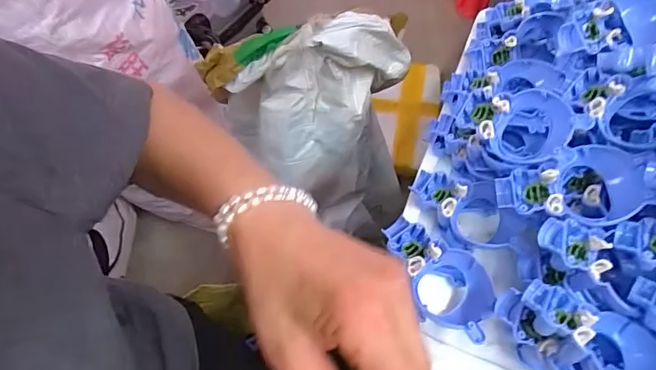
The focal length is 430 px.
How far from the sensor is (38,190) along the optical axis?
0.716ft

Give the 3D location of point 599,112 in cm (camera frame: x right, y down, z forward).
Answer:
(20.4, -5.5, 32.4)

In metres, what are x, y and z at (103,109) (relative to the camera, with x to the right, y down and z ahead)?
(-0.146, -0.049, 0.281)

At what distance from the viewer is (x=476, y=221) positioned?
1.248 feet

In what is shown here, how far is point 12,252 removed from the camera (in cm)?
20.0

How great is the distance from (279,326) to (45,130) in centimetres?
16.2

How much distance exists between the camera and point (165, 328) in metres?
0.409

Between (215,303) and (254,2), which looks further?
(254,2)

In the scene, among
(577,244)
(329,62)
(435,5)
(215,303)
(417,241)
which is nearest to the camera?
(577,244)

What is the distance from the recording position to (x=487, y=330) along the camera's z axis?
0.328 metres

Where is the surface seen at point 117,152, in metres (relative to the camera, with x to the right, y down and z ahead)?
(-0.136, -0.021, 0.278)

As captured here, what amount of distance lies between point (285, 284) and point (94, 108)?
174mm

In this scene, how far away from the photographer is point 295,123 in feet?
1.995

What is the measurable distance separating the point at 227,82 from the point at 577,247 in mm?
440

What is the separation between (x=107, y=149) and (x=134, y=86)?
6.9 cm

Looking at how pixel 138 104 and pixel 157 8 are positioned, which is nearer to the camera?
pixel 138 104

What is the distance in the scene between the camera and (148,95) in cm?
32.1

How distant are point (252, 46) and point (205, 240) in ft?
2.317

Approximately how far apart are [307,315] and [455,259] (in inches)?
6.88

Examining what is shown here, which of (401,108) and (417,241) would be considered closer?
(417,241)

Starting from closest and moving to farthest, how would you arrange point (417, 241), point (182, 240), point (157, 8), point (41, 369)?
point (41, 369) → point (417, 241) → point (157, 8) → point (182, 240)

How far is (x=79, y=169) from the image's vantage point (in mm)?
249

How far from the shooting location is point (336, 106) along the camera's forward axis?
23.89 inches
